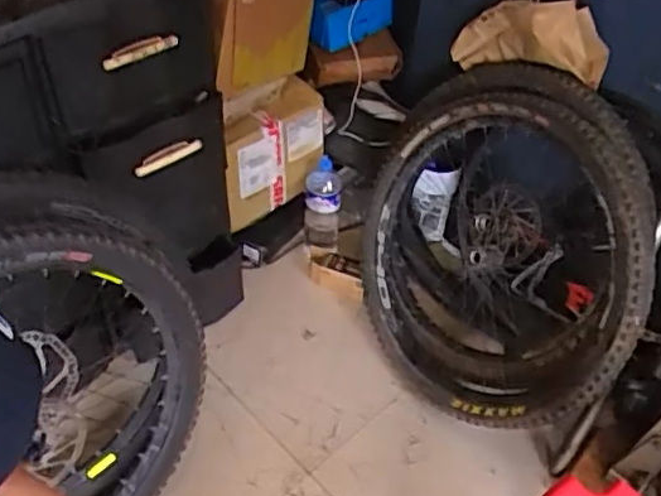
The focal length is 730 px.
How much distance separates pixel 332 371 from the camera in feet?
5.247

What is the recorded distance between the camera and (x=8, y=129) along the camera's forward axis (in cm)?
107.8

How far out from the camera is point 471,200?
163.0 centimetres

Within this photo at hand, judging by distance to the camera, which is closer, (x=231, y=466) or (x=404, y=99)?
(x=231, y=466)

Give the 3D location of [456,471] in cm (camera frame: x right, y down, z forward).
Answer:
(24.5, 43.4, 145.2)

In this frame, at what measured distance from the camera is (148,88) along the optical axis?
1225 millimetres

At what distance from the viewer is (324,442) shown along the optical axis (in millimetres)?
1496

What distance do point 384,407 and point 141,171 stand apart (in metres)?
0.682

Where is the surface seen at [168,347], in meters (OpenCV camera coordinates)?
(-0.281, 0.172, 1.270)

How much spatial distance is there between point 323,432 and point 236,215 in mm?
514

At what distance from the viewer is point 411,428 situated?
149.6cm

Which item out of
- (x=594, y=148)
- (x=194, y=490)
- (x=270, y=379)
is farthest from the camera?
(x=270, y=379)

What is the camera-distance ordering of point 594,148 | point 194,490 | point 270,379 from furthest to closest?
point 270,379, point 194,490, point 594,148

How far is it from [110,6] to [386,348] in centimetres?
89.8

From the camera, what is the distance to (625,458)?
134.9cm

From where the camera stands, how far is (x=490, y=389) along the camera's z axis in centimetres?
147.1

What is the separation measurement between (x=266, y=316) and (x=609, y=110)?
872mm

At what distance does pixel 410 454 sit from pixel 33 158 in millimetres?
899

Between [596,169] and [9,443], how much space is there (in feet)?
3.601

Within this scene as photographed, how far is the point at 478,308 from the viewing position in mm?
1620

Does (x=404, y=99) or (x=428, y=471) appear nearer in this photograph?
(x=428, y=471)

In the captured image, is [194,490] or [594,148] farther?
[194,490]

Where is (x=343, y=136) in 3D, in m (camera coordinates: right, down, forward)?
(0.031, -0.260, 1.690)
